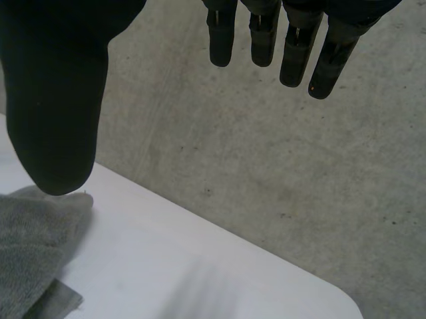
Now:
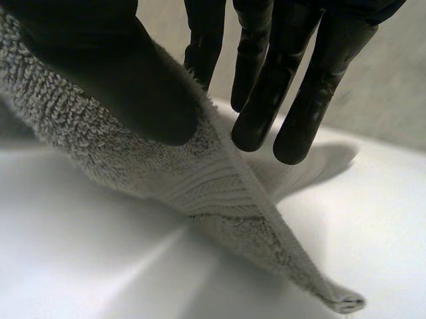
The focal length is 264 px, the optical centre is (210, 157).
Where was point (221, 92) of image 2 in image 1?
[112, 164]
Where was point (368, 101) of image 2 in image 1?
[224, 198]
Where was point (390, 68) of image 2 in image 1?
[240, 178]
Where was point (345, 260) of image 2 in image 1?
out of view
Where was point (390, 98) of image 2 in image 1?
[239, 200]
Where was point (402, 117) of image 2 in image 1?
[245, 216]
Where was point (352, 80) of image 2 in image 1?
[215, 180]
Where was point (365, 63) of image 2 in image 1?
[224, 170]
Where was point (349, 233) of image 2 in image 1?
out of view
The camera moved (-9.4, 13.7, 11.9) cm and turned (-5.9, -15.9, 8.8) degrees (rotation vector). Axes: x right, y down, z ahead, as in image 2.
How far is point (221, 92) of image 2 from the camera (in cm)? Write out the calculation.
In image 1: (112, 164)
Lens distortion: small
Without the rotation = (112, 164) rotated by (5.9, 15.9, -8.8) degrees = (189, 146)
Shift in y = 146 − 92 = 54 px
Pixels from centre = 146 − 157 = -11 px
Depth = (focal length × move down − pixels from centre × move ahead) / shift = (264 × 13.7 − (-11) × 11.9) / 54 = (3616.8 − (-130.9)) / 54 = 3747.7 / 54 = 69.4 cm
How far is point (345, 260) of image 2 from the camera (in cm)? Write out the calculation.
In image 1: out of view, so can't triangulate
Depth by eye ≈ 26.0 cm
